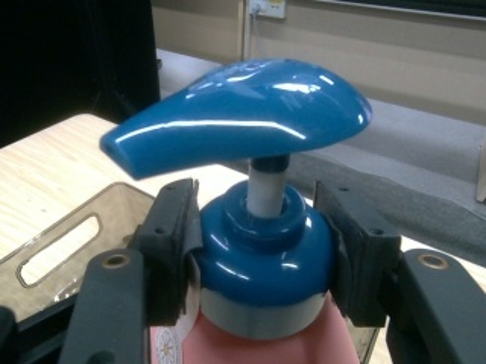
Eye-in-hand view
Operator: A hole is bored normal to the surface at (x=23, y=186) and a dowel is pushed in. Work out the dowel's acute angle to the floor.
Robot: about 90 deg
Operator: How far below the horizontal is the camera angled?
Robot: about 38 deg
